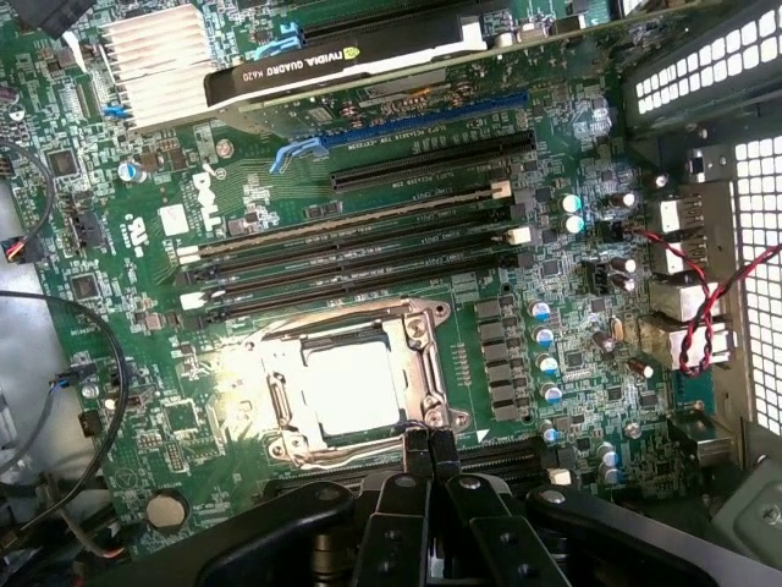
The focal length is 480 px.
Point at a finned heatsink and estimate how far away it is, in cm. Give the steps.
Position in the image: (153, 66)
Endpoints: (117, 78), (211, 55)
Span in pixels = √((211 - 117)² + (78 - 55)²) = 97 px
Real span ≈ 4.3 cm
Distance = focal length × real span / span in pixels = 480 × 4.3 / 97 = 21.3 cm
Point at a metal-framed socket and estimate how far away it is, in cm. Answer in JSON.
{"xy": [422, 366], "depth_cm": 22.7}
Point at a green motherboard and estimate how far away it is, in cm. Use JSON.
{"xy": [160, 405], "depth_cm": 24.4}
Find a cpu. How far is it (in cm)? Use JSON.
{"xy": [352, 390], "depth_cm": 22.9}
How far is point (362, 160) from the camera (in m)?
0.217
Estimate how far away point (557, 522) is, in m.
0.093
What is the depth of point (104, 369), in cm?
24.2
